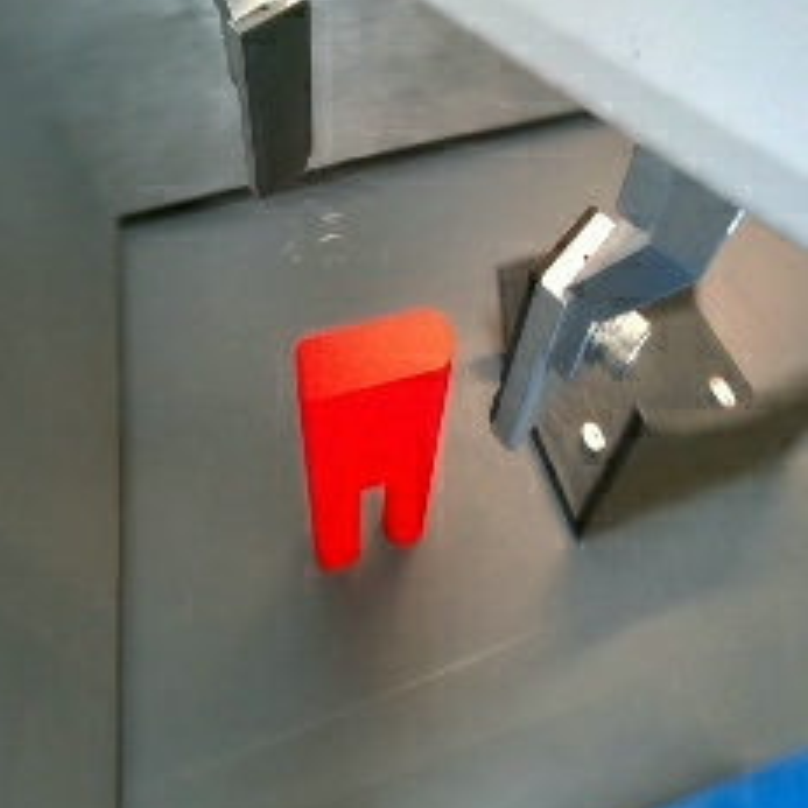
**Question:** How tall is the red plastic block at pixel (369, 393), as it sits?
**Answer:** ~4.0 in

